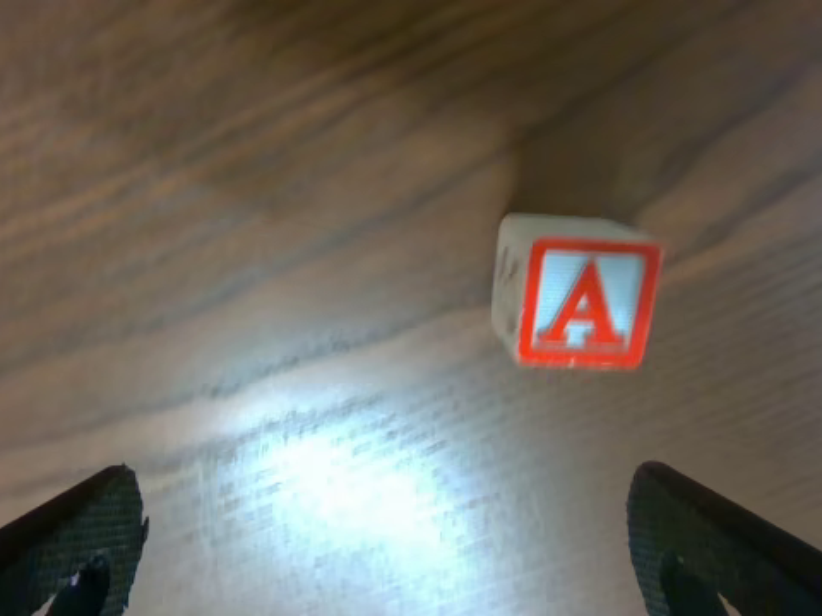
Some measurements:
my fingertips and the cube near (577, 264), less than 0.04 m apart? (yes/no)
no
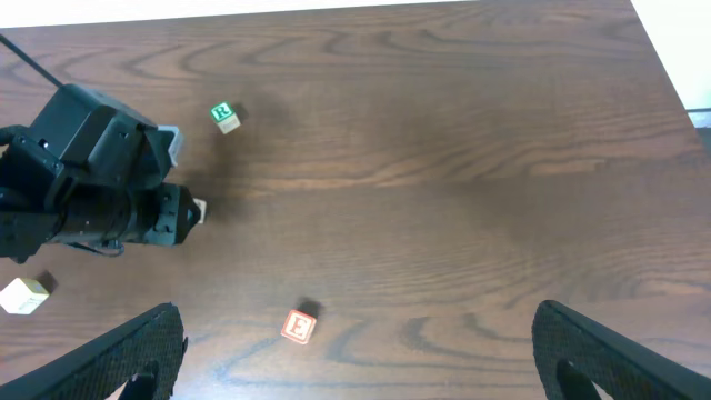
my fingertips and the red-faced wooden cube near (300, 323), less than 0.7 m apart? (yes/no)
yes
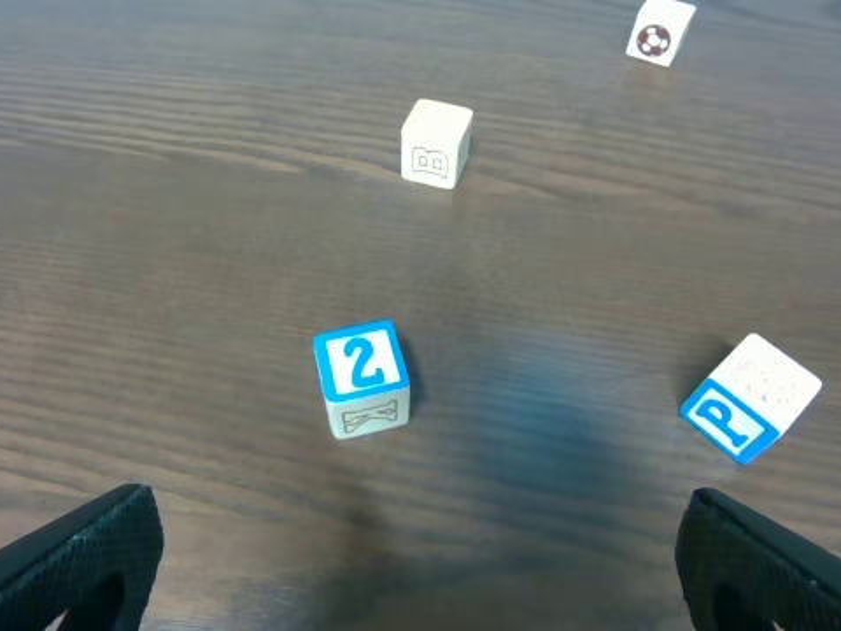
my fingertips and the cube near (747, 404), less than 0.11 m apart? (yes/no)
no
